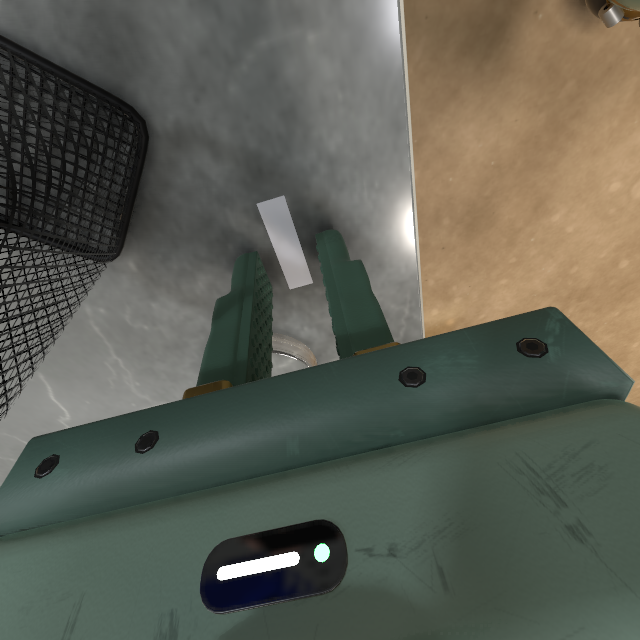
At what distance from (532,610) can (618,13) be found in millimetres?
968

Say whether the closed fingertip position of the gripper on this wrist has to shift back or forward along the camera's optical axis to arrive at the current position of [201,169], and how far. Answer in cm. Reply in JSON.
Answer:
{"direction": "back", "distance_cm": 2.3}

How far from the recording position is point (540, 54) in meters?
0.753

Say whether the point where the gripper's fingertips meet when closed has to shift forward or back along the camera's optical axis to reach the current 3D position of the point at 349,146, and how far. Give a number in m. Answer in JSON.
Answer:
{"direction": "back", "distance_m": 0.023}

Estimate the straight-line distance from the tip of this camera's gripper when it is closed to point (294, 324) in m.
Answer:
0.039

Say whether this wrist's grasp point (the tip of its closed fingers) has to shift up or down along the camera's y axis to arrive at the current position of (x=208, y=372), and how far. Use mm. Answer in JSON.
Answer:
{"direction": "down", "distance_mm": 40}

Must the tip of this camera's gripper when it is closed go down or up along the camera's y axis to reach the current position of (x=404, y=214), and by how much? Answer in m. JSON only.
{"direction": "up", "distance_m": 0.020}

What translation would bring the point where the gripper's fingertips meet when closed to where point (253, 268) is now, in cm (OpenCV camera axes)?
(-1.4, 0.5, -1.7)

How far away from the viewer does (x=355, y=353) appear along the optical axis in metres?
0.084

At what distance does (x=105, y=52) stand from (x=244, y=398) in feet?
0.377

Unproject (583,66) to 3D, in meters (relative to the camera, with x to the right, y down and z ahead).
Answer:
(0.595, -0.572, 0.776)

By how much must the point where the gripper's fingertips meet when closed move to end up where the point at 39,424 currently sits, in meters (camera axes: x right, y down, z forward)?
(-0.157, 0.088, 0.056)

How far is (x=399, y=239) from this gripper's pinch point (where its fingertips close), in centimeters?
4.9

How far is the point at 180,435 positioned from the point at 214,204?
0.100 metres

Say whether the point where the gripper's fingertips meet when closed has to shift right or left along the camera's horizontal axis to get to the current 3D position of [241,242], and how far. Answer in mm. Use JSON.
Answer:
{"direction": "left", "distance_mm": 22}

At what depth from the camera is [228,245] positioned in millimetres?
147

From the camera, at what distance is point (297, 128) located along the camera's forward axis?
122 millimetres

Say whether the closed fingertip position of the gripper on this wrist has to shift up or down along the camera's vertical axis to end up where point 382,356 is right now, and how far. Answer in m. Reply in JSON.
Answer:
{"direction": "down", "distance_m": 0.032}

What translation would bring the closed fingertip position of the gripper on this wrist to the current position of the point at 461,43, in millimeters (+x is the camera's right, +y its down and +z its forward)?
(311, -559, 577)

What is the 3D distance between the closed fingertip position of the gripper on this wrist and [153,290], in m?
0.066
